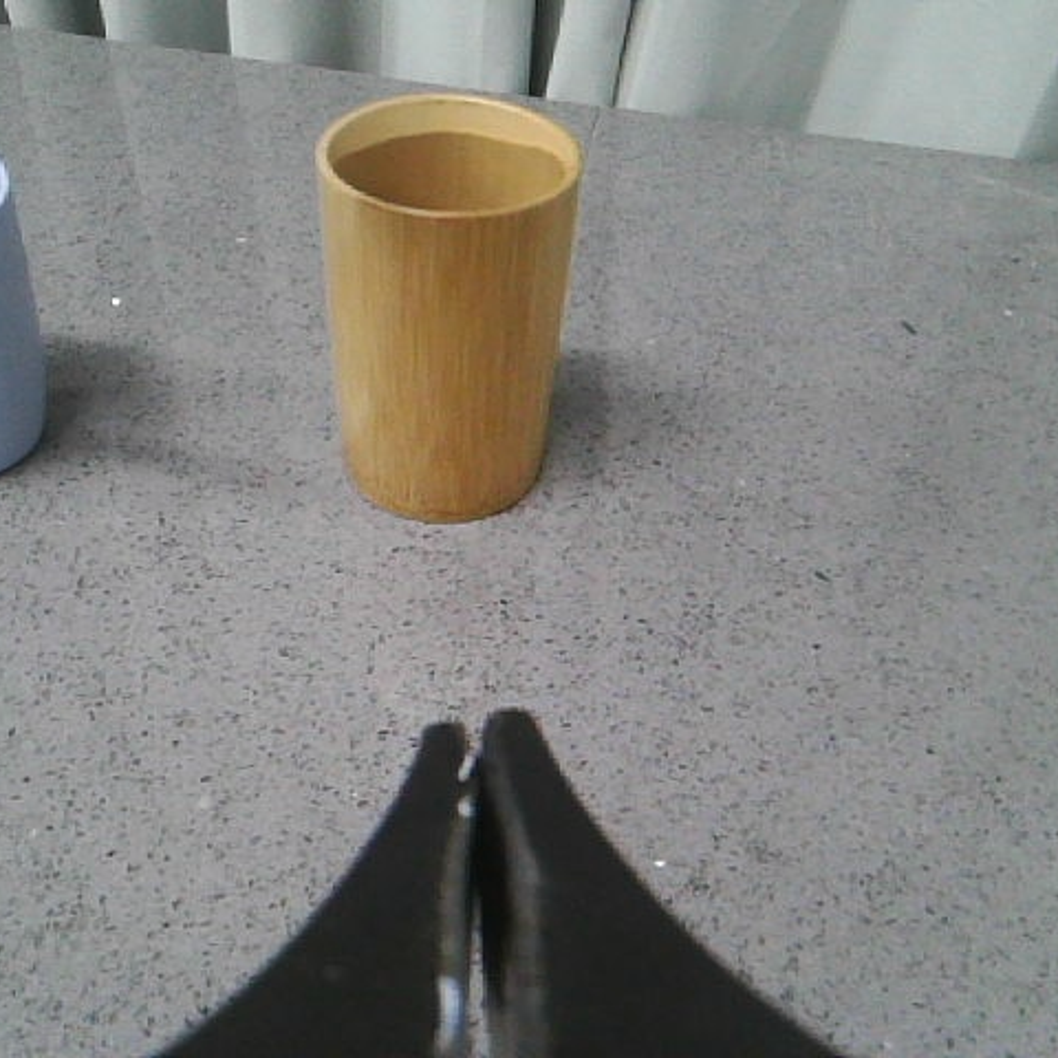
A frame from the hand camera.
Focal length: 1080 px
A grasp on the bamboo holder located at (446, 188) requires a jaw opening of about eight centimetres.
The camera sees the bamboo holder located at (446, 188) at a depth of thirty-seven centimetres.
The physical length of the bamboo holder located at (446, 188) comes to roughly fifteen centimetres.
